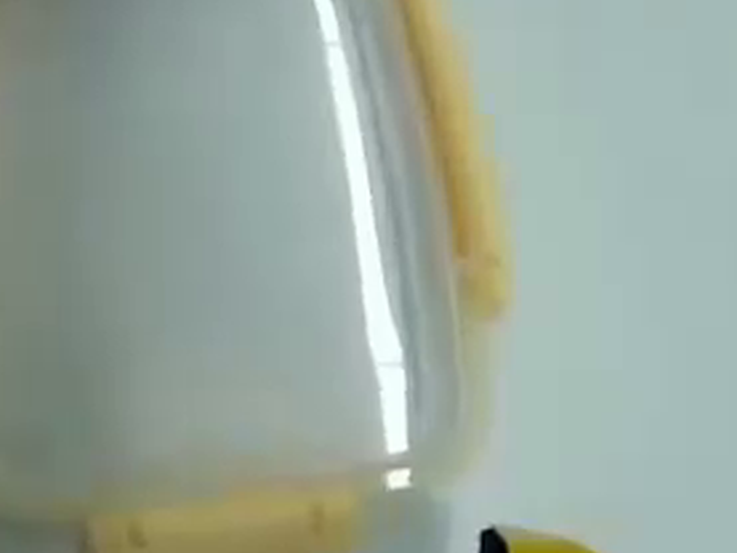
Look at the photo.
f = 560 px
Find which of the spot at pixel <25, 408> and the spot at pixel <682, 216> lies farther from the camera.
the spot at pixel <682, 216>
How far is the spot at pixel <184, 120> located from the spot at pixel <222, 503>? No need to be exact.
0.10 metres
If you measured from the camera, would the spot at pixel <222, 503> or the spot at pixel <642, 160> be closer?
the spot at pixel <222, 503>
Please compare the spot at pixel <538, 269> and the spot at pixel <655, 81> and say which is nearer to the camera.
the spot at pixel <538, 269>
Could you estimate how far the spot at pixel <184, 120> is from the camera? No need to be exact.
0.14 metres
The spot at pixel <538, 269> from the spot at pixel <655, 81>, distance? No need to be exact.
0.12 metres
